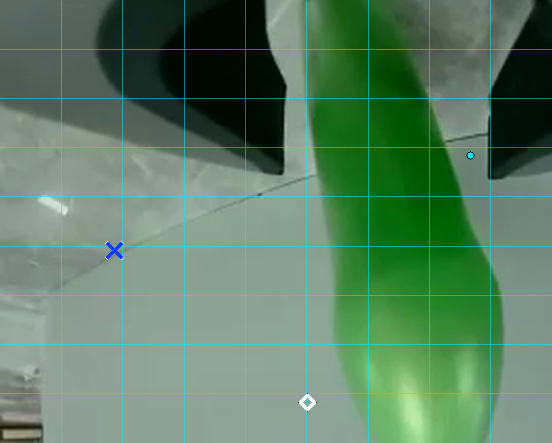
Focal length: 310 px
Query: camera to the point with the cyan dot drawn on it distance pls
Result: 0.228 m
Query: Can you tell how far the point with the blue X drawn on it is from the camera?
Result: 0.368 m
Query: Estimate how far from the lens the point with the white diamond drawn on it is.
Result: 0.189 m
